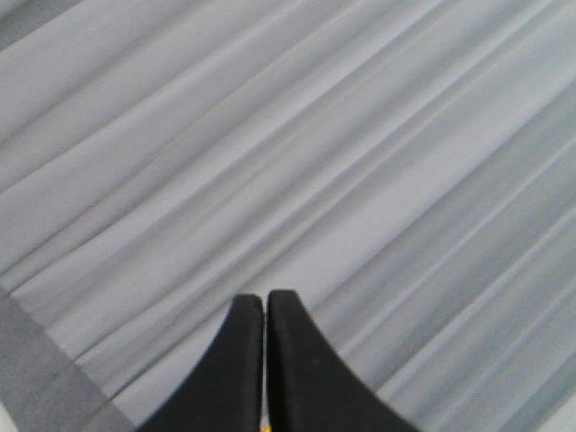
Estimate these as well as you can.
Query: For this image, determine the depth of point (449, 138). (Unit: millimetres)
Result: Approx. 937 millimeters.
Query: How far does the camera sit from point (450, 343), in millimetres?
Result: Approx. 976 millimeters.
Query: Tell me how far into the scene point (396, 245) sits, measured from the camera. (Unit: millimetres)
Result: Approx. 966 millimeters.
